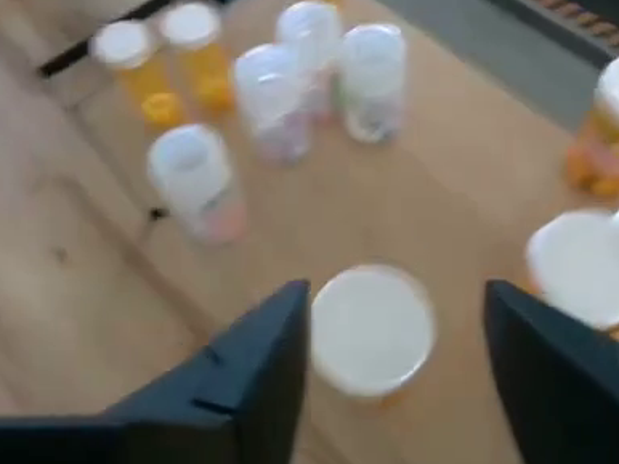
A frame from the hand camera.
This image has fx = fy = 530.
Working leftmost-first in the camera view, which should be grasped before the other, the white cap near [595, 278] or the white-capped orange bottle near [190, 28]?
the white-capped orange bottle
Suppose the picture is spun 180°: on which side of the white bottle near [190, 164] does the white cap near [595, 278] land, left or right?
left
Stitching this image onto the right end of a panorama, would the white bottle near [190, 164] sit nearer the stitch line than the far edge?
yes
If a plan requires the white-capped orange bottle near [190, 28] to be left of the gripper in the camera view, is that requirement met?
yes
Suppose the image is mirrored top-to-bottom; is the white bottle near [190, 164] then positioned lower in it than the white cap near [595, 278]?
yes
